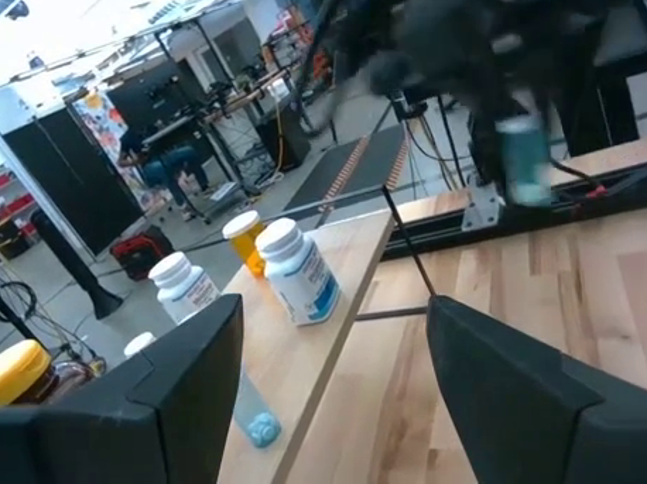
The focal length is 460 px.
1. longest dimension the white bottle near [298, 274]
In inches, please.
It's 3.6 in long.
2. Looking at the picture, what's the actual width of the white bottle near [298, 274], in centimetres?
roughly 4.7 cm
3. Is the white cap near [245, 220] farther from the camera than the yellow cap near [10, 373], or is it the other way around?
That's the white cap.
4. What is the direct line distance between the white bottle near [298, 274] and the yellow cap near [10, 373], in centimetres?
Somewhere around 20.4 cm.
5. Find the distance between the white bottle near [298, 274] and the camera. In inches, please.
Roughly 14.5 in from the viewpoint.
